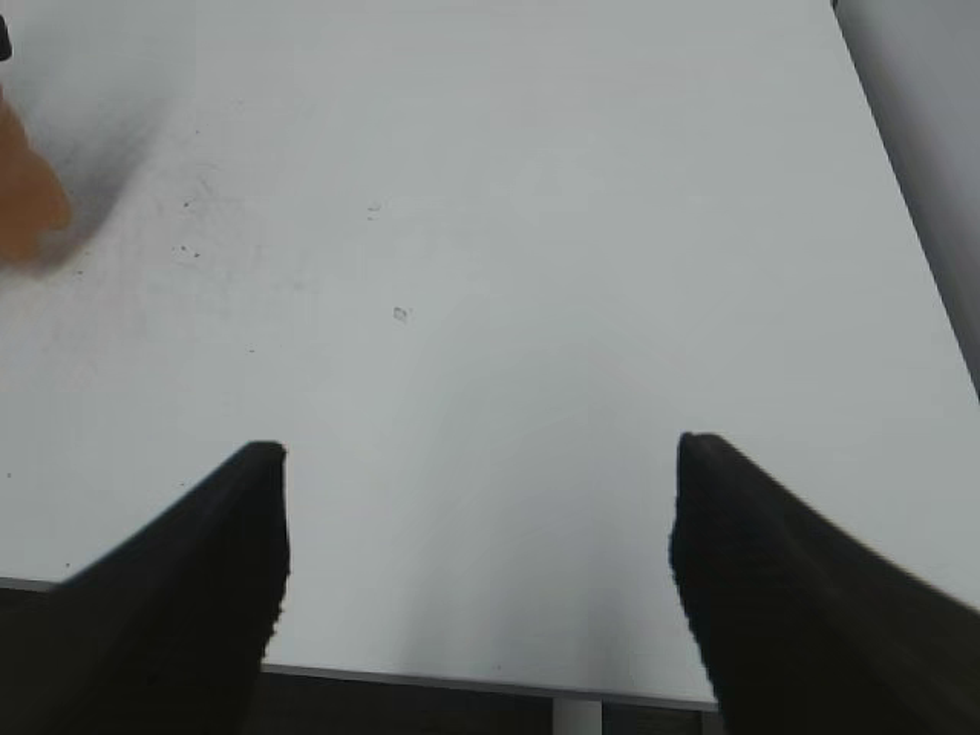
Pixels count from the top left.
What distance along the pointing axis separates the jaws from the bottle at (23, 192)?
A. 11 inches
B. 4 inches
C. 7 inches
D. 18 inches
A
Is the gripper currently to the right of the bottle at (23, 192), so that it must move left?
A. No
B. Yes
B
